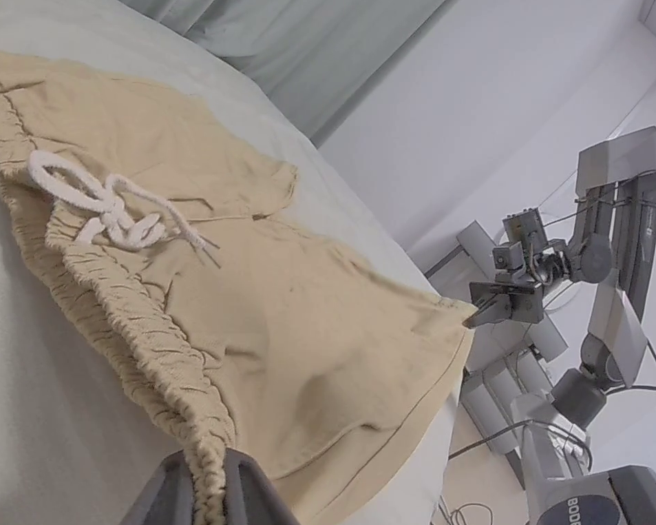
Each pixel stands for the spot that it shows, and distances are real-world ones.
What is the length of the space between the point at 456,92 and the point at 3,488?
2.533 metres

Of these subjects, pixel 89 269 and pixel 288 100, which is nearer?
pixel 89 269

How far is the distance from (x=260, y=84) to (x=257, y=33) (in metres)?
0.293

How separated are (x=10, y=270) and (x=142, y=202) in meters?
0.084

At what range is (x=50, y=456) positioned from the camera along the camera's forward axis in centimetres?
9.0

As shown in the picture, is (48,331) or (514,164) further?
(514,164)

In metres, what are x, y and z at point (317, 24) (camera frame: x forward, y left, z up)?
(1.565, -0.019, 1.130)

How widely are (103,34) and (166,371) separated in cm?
65.1

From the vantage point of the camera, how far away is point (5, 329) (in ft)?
0.342

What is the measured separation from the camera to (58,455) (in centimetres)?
9.3

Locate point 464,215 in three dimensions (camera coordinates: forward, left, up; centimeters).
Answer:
(250.4, -94.5, 31.0)

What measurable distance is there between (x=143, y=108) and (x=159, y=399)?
0.301m

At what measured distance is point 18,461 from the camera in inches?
3.12

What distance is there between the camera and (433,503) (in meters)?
0.325

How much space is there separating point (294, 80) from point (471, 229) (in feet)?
4.873

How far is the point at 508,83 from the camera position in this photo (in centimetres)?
209.7

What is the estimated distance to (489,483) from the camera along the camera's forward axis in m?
1.886

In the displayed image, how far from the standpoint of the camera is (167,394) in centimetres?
8.9

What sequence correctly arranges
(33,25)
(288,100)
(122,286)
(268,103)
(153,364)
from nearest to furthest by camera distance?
(153,364) < (122,286) < (33,25) < (268,103) < (288,100)

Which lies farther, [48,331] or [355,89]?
[355,89]

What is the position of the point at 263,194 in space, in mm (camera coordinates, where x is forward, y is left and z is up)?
(427, 75, 83)

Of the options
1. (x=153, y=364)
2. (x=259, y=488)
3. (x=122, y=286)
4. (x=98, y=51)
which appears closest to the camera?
(x=259, y=488)

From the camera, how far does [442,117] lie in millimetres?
2203
